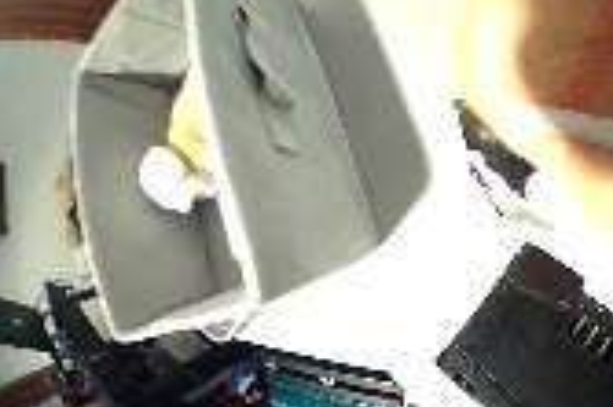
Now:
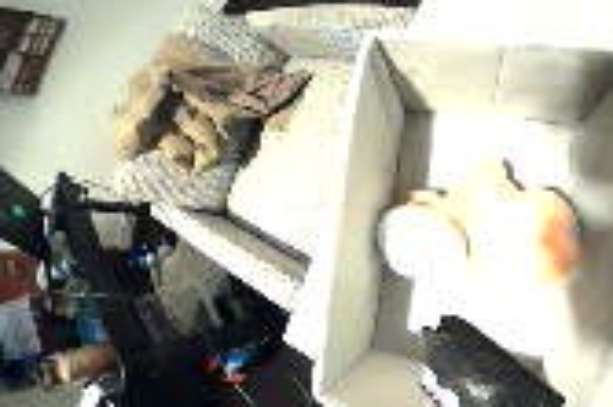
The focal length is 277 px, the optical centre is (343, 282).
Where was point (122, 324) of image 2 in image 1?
[120, 372]
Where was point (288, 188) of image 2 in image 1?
hidden
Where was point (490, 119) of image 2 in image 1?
hidden
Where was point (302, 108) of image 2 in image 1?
hidden
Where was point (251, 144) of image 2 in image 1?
hidden
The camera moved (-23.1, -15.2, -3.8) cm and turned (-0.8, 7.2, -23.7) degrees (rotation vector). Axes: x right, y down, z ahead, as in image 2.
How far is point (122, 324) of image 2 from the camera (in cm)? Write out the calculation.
Match in image 1: (120, 372)
Lens distortion: too large to triangulate
Depth by eye ≈ 61.0 cm
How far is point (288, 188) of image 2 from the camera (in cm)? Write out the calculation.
Match in image 1: hidden, so can't triangulate
Depth by eye ≈ 80.4 cm
